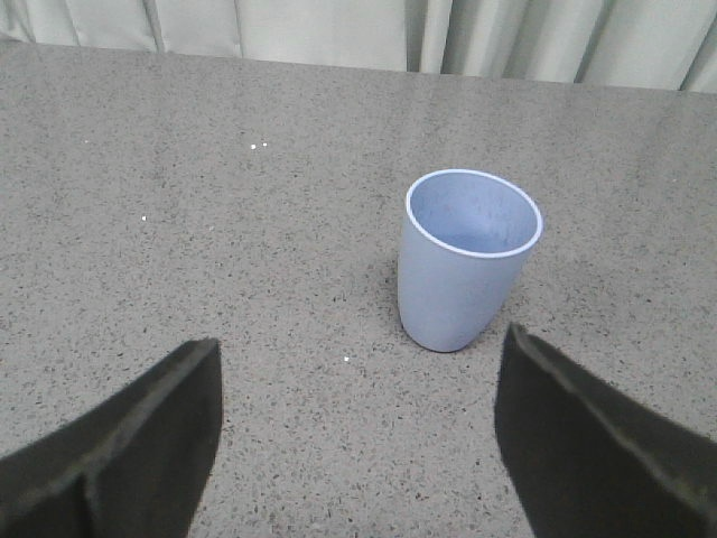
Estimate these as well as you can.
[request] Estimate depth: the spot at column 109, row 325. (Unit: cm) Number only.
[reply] 35.8
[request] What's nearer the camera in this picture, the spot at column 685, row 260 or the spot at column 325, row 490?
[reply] spot at column 325, row 490
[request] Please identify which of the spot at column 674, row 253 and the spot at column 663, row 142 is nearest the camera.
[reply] spot at column 674, row 253
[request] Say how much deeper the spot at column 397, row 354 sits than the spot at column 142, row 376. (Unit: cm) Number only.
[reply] 27.1
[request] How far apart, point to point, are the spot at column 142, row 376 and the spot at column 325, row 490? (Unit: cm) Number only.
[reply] 23.1
